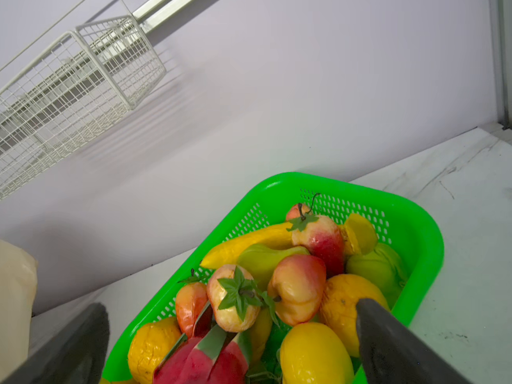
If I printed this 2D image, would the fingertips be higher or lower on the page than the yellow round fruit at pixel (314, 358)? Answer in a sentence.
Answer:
In the 2D image, the fingertips appear higher than the yellow round fruit at pixel (314, 358).
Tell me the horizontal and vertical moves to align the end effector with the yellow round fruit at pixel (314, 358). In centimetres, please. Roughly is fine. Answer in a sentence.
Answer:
Correction is 7 cm to the right and 14 cm down.
